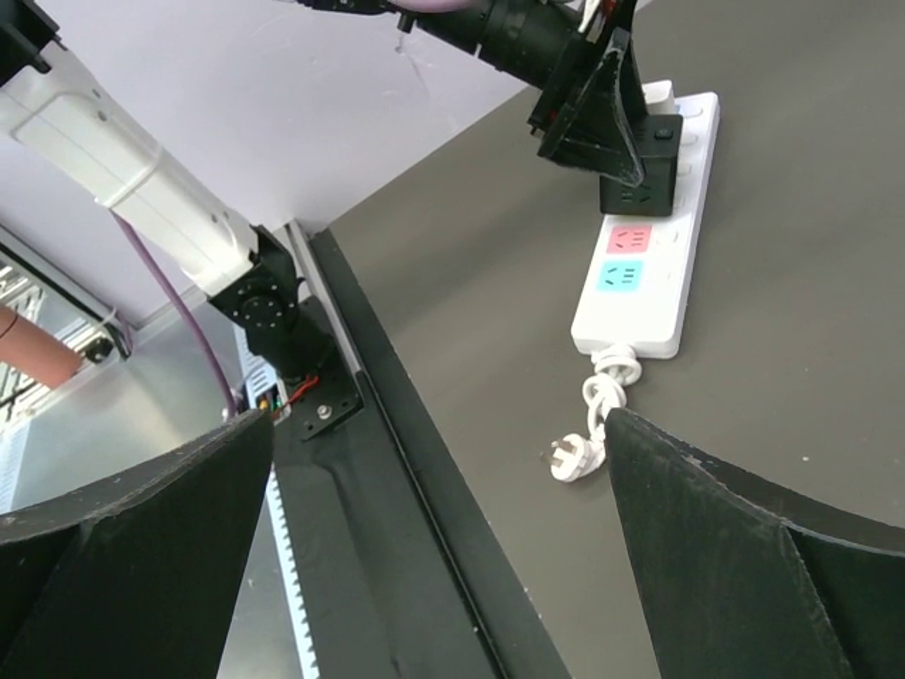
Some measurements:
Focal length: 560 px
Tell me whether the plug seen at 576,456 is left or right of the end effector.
right
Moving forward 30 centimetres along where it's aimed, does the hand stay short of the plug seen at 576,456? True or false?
false
